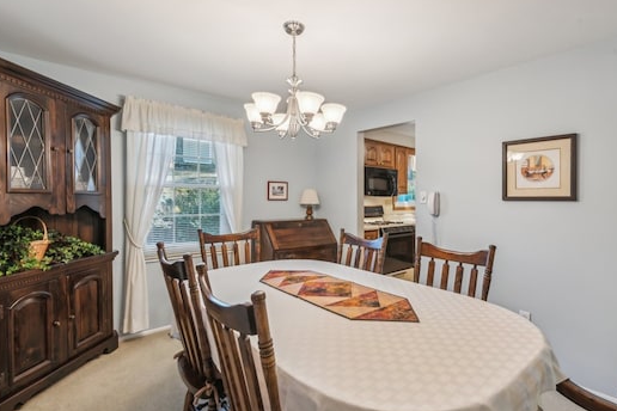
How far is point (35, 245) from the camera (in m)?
2.13
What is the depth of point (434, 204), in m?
3.05
